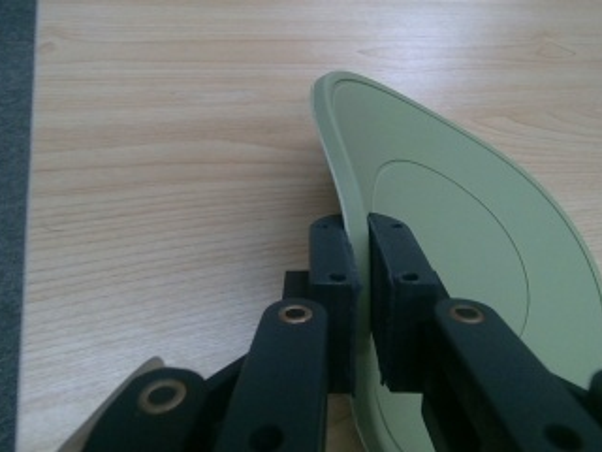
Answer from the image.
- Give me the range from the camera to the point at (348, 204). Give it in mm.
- about 108 mm
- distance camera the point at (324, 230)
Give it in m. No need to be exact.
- about 0.10 m
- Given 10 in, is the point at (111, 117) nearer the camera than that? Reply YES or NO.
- YES
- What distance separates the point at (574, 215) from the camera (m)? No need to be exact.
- about 0.20 m
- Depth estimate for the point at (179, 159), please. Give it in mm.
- about 176 mm
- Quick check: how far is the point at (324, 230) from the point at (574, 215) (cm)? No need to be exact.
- about 16 cm
